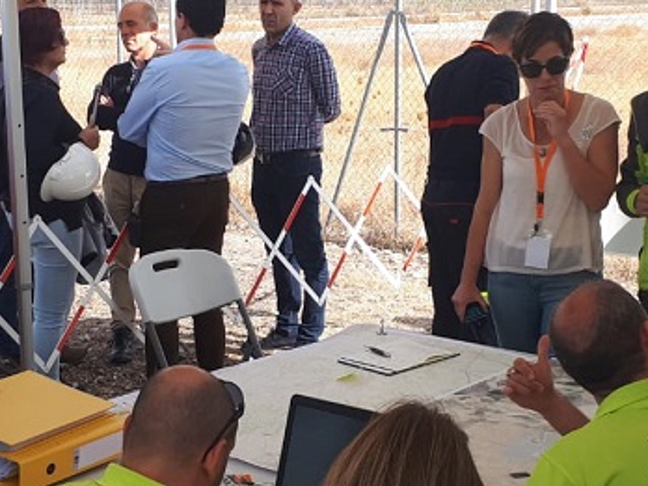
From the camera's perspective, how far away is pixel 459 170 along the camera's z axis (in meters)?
5.18

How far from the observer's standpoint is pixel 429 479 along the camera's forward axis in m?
1.50

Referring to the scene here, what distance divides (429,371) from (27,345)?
1916 mm

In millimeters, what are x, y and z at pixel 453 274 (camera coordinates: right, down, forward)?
(546, 136, 5326)

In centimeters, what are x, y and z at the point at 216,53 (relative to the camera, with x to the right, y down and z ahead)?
(-46, -80, 529)

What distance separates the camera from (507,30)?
520 centimetres

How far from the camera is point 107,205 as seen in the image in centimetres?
614

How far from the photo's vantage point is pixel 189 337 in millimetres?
6981

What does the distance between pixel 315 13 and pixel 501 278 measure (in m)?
33.3

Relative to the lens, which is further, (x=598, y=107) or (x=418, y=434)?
(x=598, y=107)

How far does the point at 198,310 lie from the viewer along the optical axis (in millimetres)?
4414

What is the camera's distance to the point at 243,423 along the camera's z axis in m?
2.97

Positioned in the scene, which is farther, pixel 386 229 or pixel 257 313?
pixel 386 229

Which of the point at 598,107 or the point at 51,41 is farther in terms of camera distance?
the point at 51,41

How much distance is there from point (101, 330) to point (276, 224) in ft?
4.05

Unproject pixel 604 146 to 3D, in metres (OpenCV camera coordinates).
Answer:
(0.88, -0.30, 4.01)

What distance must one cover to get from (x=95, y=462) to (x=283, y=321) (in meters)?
4.10

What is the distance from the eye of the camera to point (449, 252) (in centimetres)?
528

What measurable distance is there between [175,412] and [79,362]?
4.65 meters

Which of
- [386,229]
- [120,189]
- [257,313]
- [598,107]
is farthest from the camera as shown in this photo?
[386,229]

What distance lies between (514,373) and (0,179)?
351 cm

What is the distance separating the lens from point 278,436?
2896 millimetres

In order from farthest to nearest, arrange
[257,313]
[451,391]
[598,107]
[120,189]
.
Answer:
[257,313]
[120,189]
[598,107]
[451,391]
